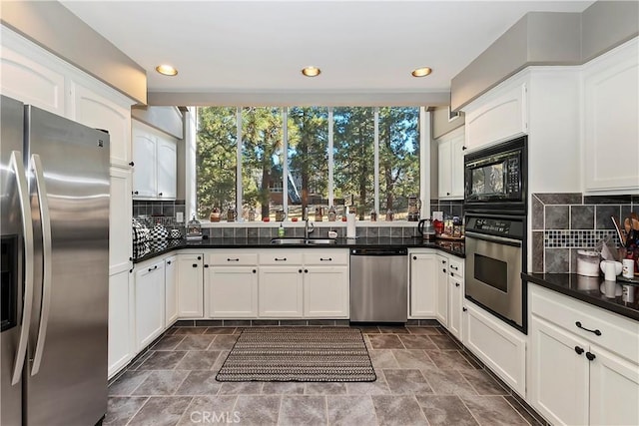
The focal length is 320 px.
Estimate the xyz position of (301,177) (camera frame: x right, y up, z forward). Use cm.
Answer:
(-25, 48, 431)

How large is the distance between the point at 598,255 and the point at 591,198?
36 centimetres

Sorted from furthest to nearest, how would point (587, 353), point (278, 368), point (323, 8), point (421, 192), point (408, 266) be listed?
point (421, 192) > point (408, 266) > point (278, 368) > point (323, 8) > point (587, 353)

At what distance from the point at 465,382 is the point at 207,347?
2206mm

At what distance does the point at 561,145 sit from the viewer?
200 cm

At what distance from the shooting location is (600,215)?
6.67 ft

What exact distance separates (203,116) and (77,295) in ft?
10.4

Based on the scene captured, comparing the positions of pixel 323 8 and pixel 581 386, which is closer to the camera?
pixel 581 386

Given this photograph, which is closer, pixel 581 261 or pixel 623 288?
pixel 623 288

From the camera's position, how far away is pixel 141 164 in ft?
10.7

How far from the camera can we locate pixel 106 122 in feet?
7.30

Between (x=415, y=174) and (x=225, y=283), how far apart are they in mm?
2735

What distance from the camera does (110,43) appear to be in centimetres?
224

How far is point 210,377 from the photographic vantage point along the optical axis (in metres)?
2.46

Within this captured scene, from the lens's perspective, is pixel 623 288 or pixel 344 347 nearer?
pixel 623 288

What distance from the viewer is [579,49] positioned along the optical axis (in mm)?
1938

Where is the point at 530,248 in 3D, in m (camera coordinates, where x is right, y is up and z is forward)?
(1.32, -0.23, 2.02)

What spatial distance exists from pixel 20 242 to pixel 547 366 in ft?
8.75

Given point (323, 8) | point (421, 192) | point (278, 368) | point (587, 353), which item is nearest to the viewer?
point (587, 353)

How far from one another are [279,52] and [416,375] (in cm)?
268

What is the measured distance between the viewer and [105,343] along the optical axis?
1912 millimetres

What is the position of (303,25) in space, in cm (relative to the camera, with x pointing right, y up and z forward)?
(-11, 120, 206)

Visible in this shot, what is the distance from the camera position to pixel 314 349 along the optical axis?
288 centimetres
